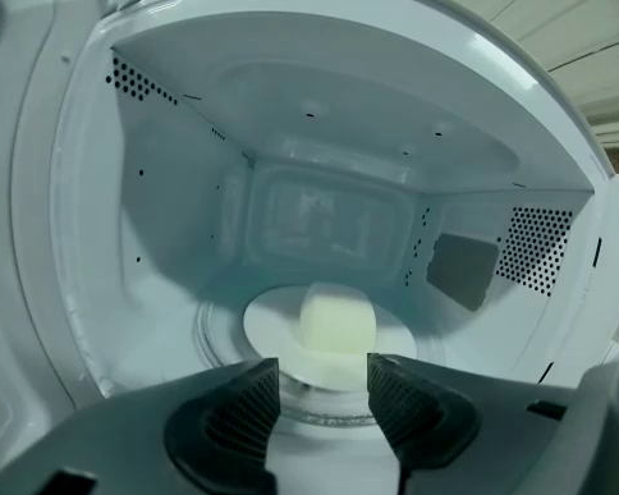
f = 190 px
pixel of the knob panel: No knob panel in view.
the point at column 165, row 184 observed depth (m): 0.134
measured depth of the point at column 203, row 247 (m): 0.226
